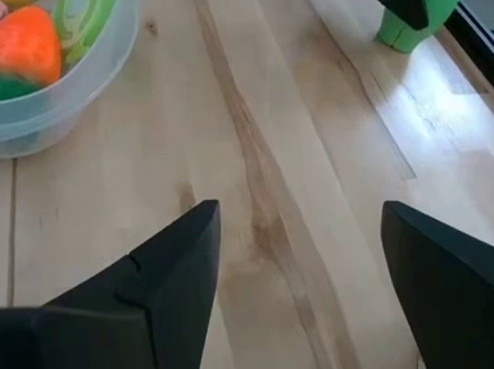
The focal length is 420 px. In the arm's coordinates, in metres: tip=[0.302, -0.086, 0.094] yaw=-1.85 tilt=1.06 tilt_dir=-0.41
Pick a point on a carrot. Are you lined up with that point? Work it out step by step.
Carrot: pixel (19, 51)
Spot straight below the gripper: (241, 337)
Offset right in the picture ≈ -0.123 m
Offset up in the picture ≈ 0.109 m
Picture right, in the arm's axes = (cos(yaw), sin(yaw)) = (cos(-1.85), sin(-1.85)) = (-0.276, -0.961)
Picture up, in the arm's axes = (-sin(yaw), cos(yaw)) = (0.961, -0.276)
Move = offset right × picture right + offset up × picture up = -0.123 × (-0.276, -0.961) + 0.109 × (0.961, -0.276) = (0.139, 0.088) m
New position = tip + move = (0.302, -0.086) + (0.139, 0.088) = (0.441, 0.002) m
Distance to move = √(0.139² + 0.088²) = 0.165 m
Lined up (within 0.02 m)? 0.165 ≥ 0.02, so no
